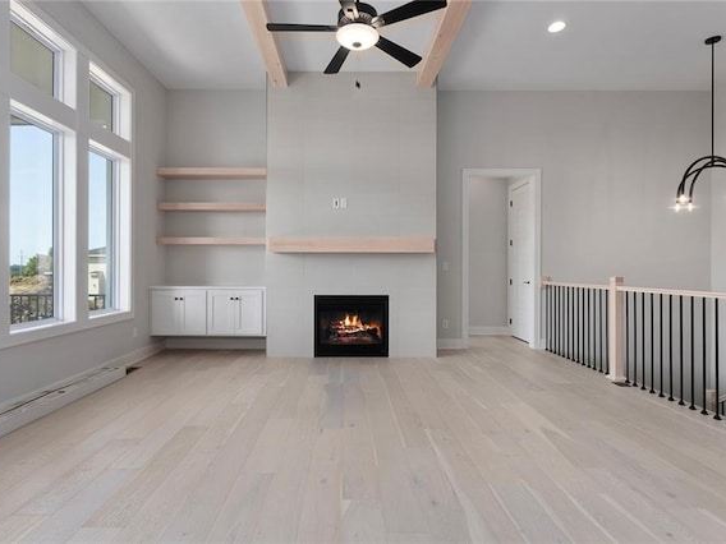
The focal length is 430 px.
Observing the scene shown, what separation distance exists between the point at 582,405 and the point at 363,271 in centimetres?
273

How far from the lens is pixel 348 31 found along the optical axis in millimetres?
2901

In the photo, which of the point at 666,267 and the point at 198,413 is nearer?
the point at 198,413

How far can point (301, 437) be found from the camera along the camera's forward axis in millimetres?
2647

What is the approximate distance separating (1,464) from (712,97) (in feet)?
25.0

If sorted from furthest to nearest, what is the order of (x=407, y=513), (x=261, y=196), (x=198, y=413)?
(x=261, y=196) → (x=198, y=413) → (x=407, y=513)

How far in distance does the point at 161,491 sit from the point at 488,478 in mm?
1584

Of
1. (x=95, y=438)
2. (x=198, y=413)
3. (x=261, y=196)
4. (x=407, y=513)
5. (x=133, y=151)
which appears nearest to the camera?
(x=407, y=513)

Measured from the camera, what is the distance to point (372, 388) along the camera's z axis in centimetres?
382

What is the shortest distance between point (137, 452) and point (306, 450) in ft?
3.14

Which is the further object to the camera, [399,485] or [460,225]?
[460,225]

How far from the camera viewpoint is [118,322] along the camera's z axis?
14.8 feet

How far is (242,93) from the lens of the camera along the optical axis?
5.71 metres

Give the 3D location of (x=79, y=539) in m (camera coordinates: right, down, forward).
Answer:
(-1.09, 1.03, 1.61)

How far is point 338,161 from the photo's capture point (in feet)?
17.2

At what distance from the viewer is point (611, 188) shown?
233 inches

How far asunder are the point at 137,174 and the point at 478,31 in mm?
4063

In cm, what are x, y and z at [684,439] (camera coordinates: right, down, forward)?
(198, 104, 270)

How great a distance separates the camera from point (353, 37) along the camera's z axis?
295 cm

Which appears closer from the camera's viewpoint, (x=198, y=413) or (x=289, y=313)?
(x=198, y=413)

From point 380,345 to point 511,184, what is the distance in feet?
12.1

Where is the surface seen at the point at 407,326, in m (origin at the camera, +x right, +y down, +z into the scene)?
(0.54, 0.67, 5.26)

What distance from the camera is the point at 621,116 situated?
5.91 m
